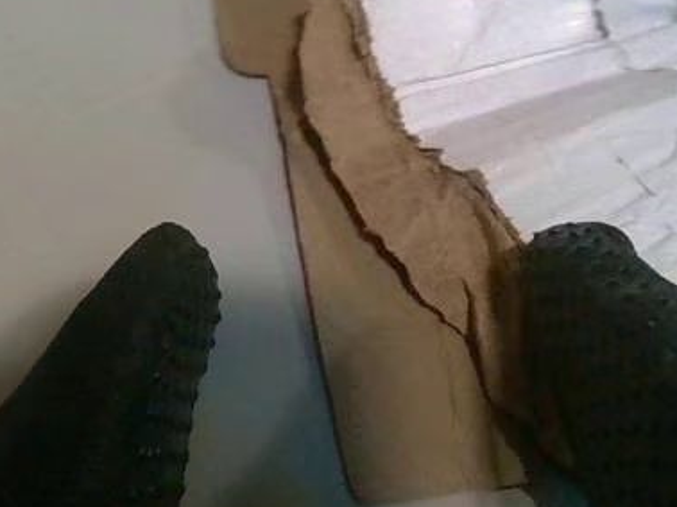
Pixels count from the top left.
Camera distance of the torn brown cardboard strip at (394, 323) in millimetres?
about 110 mm
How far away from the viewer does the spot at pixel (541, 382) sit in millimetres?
about 105 mm
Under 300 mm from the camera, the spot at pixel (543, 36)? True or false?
true
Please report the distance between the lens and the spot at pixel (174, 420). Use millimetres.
about 82 mm
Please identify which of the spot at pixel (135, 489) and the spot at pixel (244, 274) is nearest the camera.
the spot at pixel (135, 489)
